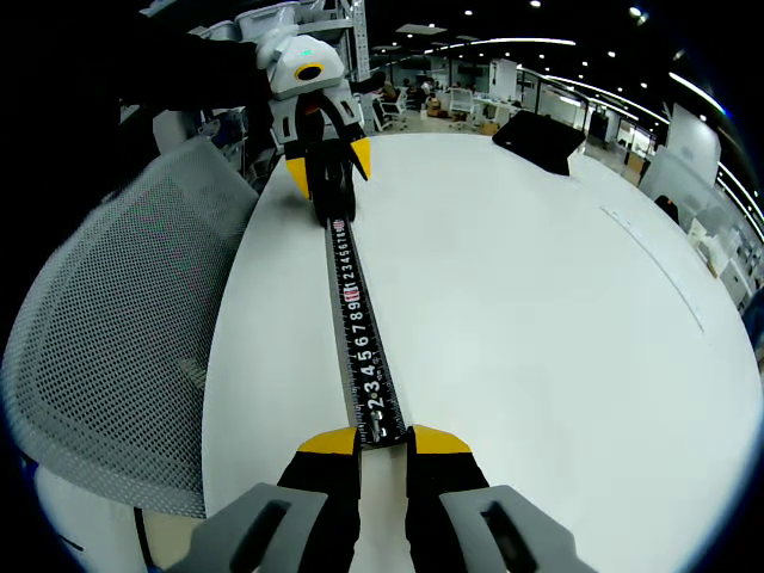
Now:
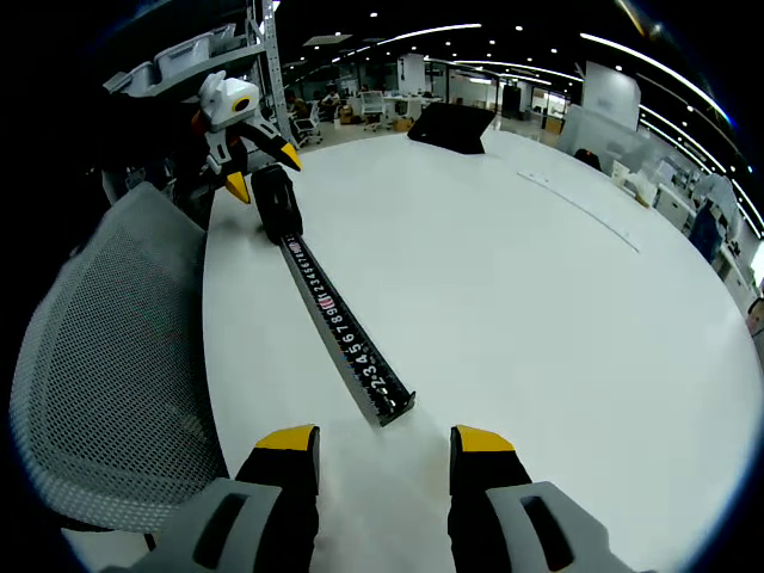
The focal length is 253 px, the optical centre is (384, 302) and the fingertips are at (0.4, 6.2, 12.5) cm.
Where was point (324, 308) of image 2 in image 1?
[346, 300]
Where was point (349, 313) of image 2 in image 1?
[371, 312]
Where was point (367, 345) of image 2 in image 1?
[378, 356]
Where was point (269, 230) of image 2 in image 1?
[317, 207]
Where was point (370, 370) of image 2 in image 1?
[372, 386]
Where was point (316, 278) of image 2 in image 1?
[350, 264]
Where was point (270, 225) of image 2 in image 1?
[320, 201]
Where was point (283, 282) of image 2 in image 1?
[317, 266]
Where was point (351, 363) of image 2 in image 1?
[354, 372]
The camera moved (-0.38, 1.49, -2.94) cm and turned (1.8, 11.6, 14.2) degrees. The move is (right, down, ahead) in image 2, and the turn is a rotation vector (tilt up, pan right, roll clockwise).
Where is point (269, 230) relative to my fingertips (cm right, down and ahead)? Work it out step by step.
In image 1: (317, 207)
Lens distortion: too large to triangulate
Estimated depth ≈ 26.8 cm
Right of the camera ≈ -13.7 cm
Down from the camera ≈ -8.4 cm
From the fingertips = (right, down, depth) - fingertips = (-13.7, -8.4, 26.8) - (0.4, 6.2, 12.5) = (-14.1, -14.6, 14.3) cm
Would closing now pinch that exact spot? no
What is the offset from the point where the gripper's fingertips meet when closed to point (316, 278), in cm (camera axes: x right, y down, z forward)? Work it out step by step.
In image 1: (350, 264)
Lens distortion: too large to triangulate
Estimated depth ≈ 21.3 cm
Right of the camera ≈ -5.9 cm
Down from the camera ≈ -2.1 cm
From the fingertips = (right, down, depth) - fingertips = (-5.9, -2.1, 21.3) - (0.4, 6.2, 12.5) = (-6.3, -8.3, 8.8) cm
Would closing now pinch that exact spot? no
